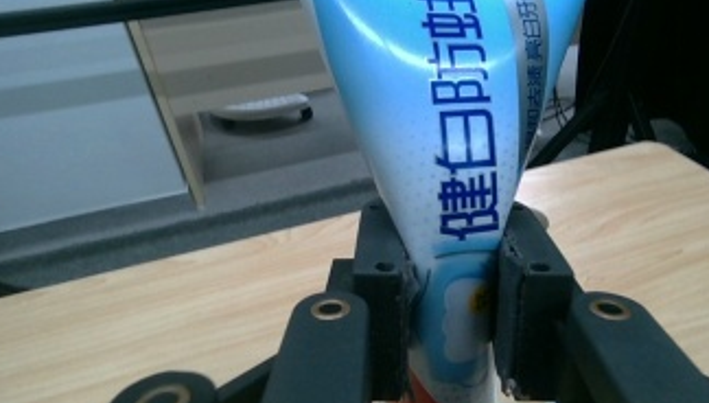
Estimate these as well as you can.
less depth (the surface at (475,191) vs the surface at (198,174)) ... surface at (475,191)
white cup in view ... no
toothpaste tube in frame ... yes
